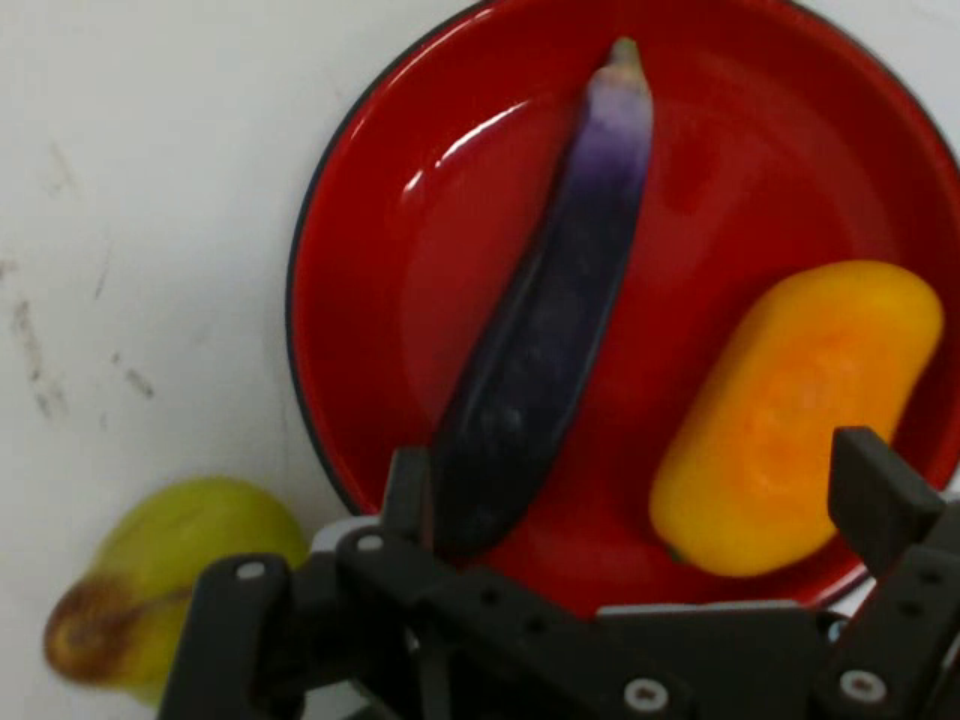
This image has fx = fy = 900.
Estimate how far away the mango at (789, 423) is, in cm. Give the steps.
True size ≈ 11.5 cm
Endpoints: (704, 570), (883, 263)
Apparent size = sqrt((883 - 704)^2 + (570 - 263)^2) = 355 px
Depth = focal length * true size / apparent size = 900 * 11.5 / 355 = 29.2 cm
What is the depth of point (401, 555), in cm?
13.1
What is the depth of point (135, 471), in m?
0.346
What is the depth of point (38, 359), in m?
0.357
